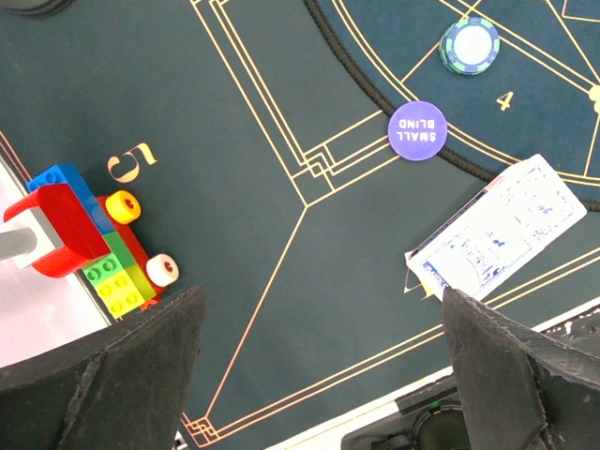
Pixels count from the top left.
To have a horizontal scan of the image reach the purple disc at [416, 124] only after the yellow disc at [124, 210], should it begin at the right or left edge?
left
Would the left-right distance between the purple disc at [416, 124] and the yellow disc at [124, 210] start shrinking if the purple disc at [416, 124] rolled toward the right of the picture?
no
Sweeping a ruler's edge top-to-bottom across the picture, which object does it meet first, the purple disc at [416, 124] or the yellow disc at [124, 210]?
the purple disc
